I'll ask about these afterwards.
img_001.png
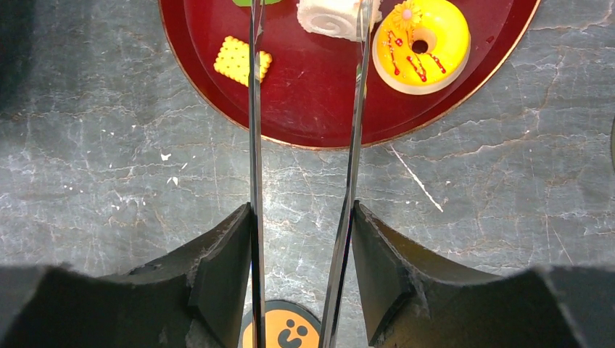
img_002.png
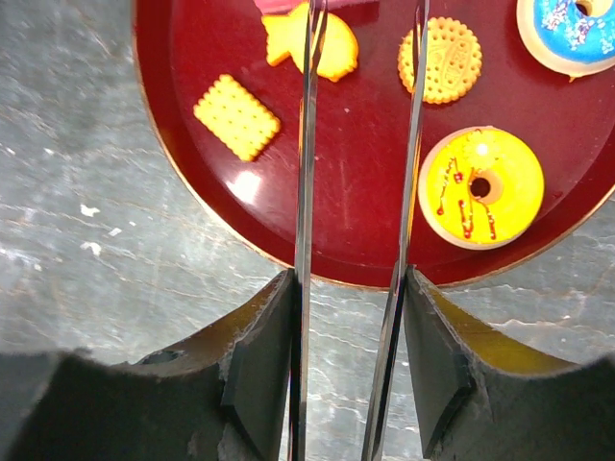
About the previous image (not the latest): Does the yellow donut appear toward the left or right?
right

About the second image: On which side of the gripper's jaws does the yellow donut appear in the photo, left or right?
right

